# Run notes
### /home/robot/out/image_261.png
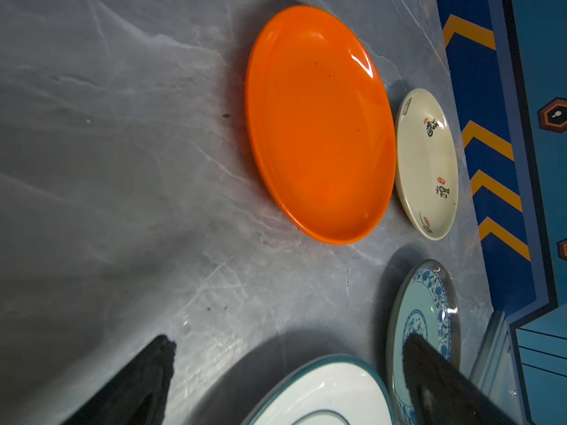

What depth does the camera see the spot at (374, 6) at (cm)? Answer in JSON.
{"answer_cm": 26}
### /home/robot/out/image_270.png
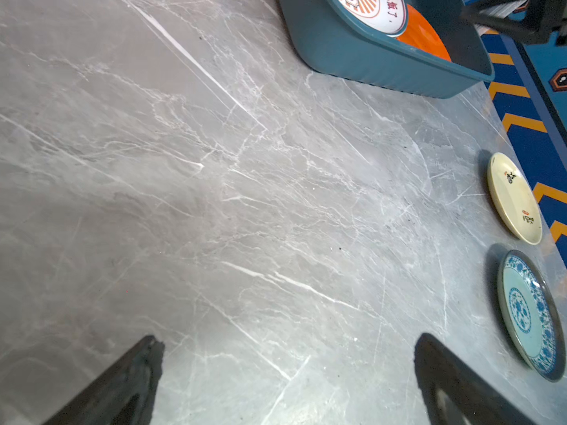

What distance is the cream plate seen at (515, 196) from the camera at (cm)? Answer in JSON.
{"answer_cm": 46}
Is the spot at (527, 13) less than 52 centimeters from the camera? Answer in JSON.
{"answer": true}
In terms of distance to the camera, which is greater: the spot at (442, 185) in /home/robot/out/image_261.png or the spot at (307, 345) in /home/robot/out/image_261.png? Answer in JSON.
{"answer": "spot at (442, 185) in /home/robot/out/image_261.png"}
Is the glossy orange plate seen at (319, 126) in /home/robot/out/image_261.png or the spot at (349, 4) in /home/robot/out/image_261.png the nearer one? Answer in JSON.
{"answer": "glossy orange plate seen at (319, 126) in /home/robot/out/image_261.png"}
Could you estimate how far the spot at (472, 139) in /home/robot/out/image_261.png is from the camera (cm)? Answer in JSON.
{"answer_cm": 45}
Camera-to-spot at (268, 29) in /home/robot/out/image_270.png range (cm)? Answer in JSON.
{"answer_cm": 27}
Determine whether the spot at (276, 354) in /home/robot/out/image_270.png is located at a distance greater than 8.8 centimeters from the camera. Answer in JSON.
{"answer": true}
